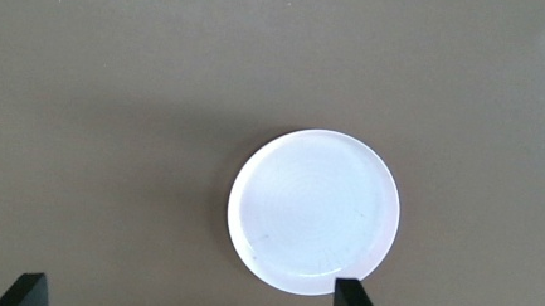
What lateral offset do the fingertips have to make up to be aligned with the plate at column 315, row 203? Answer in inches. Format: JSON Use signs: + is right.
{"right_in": 4.3}
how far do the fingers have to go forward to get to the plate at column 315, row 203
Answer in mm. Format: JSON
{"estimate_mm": 361}
